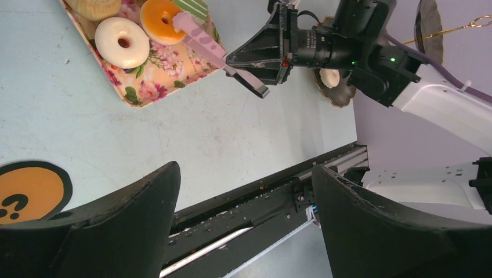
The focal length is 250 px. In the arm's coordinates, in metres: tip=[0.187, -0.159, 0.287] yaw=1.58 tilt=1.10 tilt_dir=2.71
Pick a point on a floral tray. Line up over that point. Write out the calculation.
Floral tray: at (174, 66)
Where the gripper would land: (122, 159)
Offset right in the picture ≈ 0.076 m
Offset up in the picture ≈ 0.155 m
Picture right, in the arm's axes = (cos(yaw), sin(yaw)) = (cos(1.58), sin(1.58)) = (-0.009, 1.000)
Picture up, in the arm's axes = (-sin(yaw), cos(yaw)) = (-1.000, -0.009)
Move = offset right * picture right + offset up * picture up = 0.076 * (-0.009, 1.000) + 0.155 * (-1.000, -0.009) = (-0.156, 0.075) m
Goal = tip + move = (0.187, -0.159) + (-0.156, 0.075) = (0.031, -0.084) m
Distance to move = sqrt((-0.156)^2 + 0.075^2) = 0.173 m
Lined up already (within 0.02 m)? 0.173 >= 0.02, so no
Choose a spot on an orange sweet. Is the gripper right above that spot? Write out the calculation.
Orange sweet: at (151, 19)
Where the gripper would land: (122, 159)
Offset right in the picture ≈ 0.023 m
Offset up in the picture ≈ 0.202 m
Picture right, in the arm's axes = (cos(yaw), sin(yaw)) = (cos(1.58), sin(1.58)) = (-0.009, 1.000)
Picture up, in the arm's axes = (-sin(yaw), cos(yaw)) = (-1.000, -0.009)
Move = offset right * picture right + offset up * picture up = 0.023 * (-0.009, 1.000) + 0.202 * (-1.000, -0.009) = (-0.202, 0.021) m
Goal = tip + move = (0.187, -0.159) + (-0.202, 0.021) = (-0.015, -0.138) m
Distance to move = sqrt((-0.202)^2 + 0.021^2) = 0.203 m
Lined up (within 0.02 m)? 0.203 >= 0.02, so no
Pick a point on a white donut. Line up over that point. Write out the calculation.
White donut: at (116, 30)
Where the gripper would land: (122, 159)
Offset right in the picture ≈ -0.021 m
Offset up in the picture ≈ 0.174 m
Picture right, in the arm's axes = (cos(yaw), sin(yaw)) = (cos(1.58), sin(1.58)) = (-0.009, 1.000)
Picture up, in the arm's axes = (-sin(yaw), cos(yaw)) = (-1.000, -0.009)
Move = offset right * picture right + offset up * picture up = -0.021 * (-0.009, 1.000) + 0.174 * (-1.000, -0.009) = (-0.174, -0.023) m
Goal = tip + move = (0.187, -0.159) + (-0.174, -0.023) = (0.013, -0.182) m
Distance to move = sqrt((-0.174)^2 + (-0.023)^2) = 0.176 m
Lined up already (within 0.02 m)? 0.176 >= 0.02, so no
